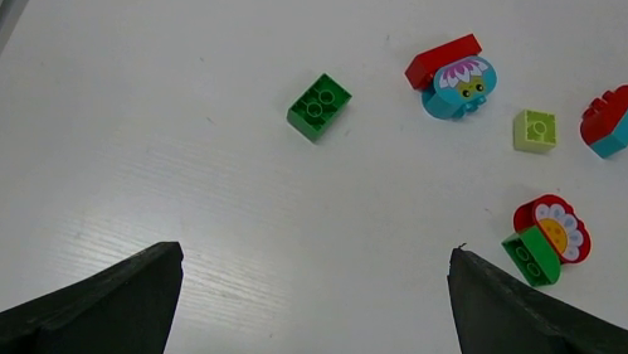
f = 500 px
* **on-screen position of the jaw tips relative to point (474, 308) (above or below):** above
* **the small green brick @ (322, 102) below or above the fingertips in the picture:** above
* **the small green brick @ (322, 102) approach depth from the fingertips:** 23.9 cm
